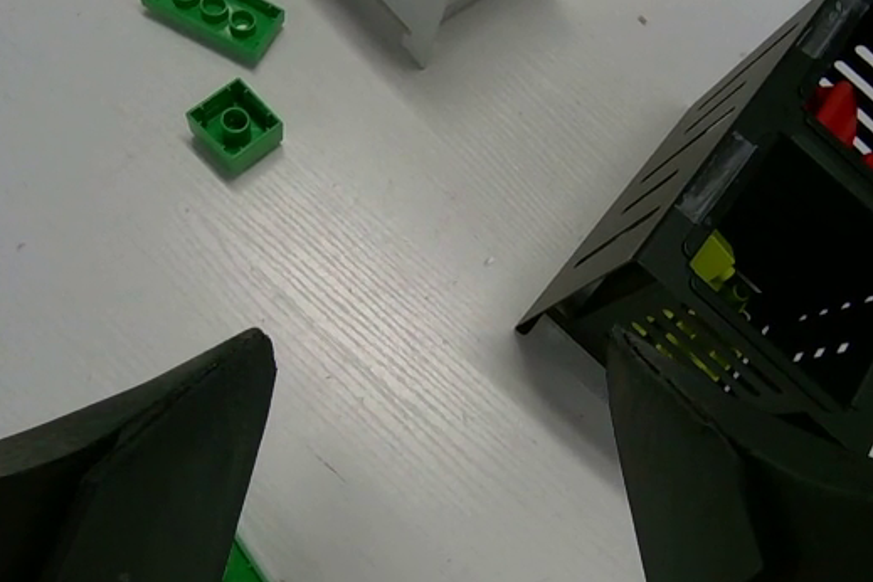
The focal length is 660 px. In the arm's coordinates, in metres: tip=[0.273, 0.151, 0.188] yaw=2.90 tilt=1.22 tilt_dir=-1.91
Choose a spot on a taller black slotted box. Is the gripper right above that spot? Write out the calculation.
Taller black slotted box: at (845, 244)
Going straight down, the gripper lands at: (359, 420)
Offset right in the image ≈ 0.185 m
Offset up in the image ≈ 0.066 m
Image right, in the arm's axes = (cos(yaw), sin(yaw)) = (cos(2.90), sin(2.90)) = (-0.971, 0.239)
Image up, in the arm's axes = (-sin(yaw), cos(yaw)) = (-0.239, -0.971)
Move = offset right × image right + offset up × image up = 0.185 × (-0.971, 0.239) + 0.066 × (-0.239, -0.971) = (-0.195, -0.020) m
New position = tip + move = (0.273, 0.151) + (-0.195, -0.020) = (0.078, 0.131) m
Length of the move = √((-0.195)² + (-0.020)²) = 0.196 m
Lined up (within 0.02 m)? 0.196 ≥ 0.02, so no
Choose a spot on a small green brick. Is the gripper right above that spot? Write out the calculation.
Small green brick: at (232, 123)
Going straight down, the gripper lands at: (359, 420)
Offset right in the image ≈ -0.072 m
Offset up in the image ≈ 0.139 m
Image right, in the arm's axes = (cos(yaw), sin(yaw)) = (cos(2.90), sin(2.90)) = (-0.971, 0.239)
Image up, in the arm's axes = (-sin(yaw), cos(yaw)) = (-0.239, -0.971)
Move = offset right × image right + offset up × image up = -0.072 × (-0.971, 0.239) + 0.139 × (-0.239, -0.971) = (0.037, -0.152) m
New position = tip + move = (0.273, 0.151) + (0.037, -0.152) = (0.310, -0.001) m
Length of the move = √(0.037² + (-0.152)²) = 0.156 m
Lined up (within 0.02 m)? 0.156 ≥ 0.02, so no
